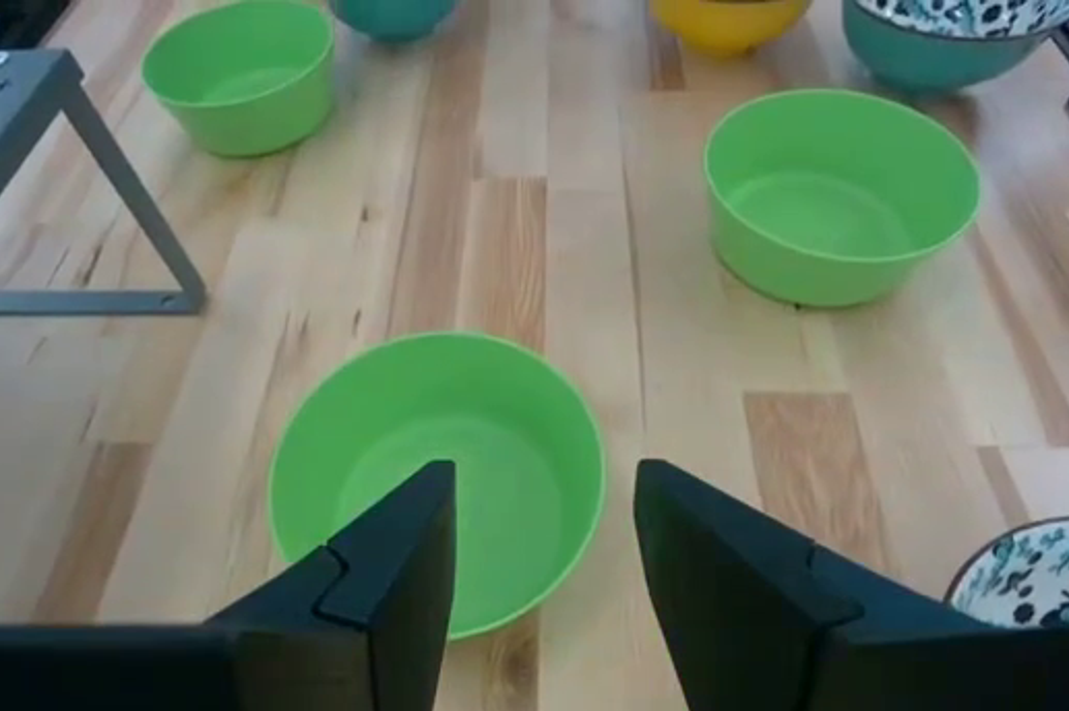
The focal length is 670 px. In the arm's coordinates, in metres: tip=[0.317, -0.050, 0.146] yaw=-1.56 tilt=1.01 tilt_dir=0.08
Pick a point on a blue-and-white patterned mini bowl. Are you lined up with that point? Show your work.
Blue-and-white patterned mini bowl: pixel (1055, 575)
Spot straight below the gripper: (572, 706)
Error right in the image ≈ 0.153 m
Error up in the image ≈ 0.026 m
Image right, in the arm's axes = (cos(yaw), sin(yaw)) = (cos(-1.56), sin(-1.56)) = (0.011, -1.000)
Image up, in the arm's axes = (-sin(yaw), cos(yaw)) = (1.000, 0.011)
Move = error right * image right + error up * image up = 0.153 * (0.011, -1.000) + 0.026 * (1.000, 0.011) = (0.028, -0.153) m
Target = tip + move = (0.317, -0.050) + (0.028, -0.153) = (0.345, -0.203) m
Length of the move = sqrt(0.028^2 + (-0.153)^2) = 0.156 m
Lined up (within 0.02 m)? 0.156 >= 0.02, so no
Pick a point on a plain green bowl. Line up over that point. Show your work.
Plain green bowl: pixel (840, 174)
Spot straight below the gripper: (572, 706)
Error right in the image ≈ 0.164 m
Error up in the image ≈ 0.253 m
Image right, in the arm's axes = (cos(yaw), sin(yaw)) = (cos(-1.56), sin(-1.56)) = (0.011, -1.000)
Image up, in the arm's axes = (-sin(yaw), cos(yaw)) = (1.000, 0.011)
Move = error right * image right + error up * image up = 0.164 * (0.011, -1.000) + 0.253 * (1.000, 0.011) = (0.255, -0.161) m
Target = tip + move = (0.317, -0.050) + (0.255, -0.161) = (0.572, -0.211) m
Length of the move = sqrt(0.255^2 + (-0.161)^2) = 0.302 m
Already lined up (within 0.02 m)? 0.302 >= 0.02, so no
